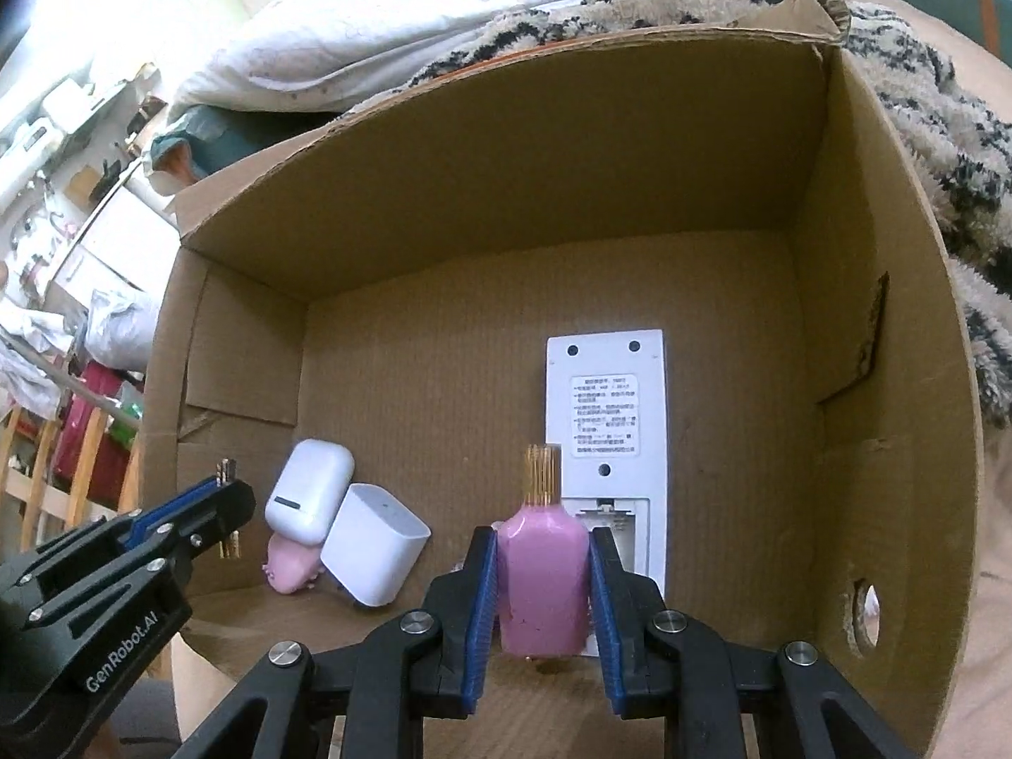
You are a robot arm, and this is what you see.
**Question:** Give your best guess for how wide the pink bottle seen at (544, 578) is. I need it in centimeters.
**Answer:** About 2.4cm.

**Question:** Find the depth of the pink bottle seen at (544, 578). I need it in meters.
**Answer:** About 0.111m.

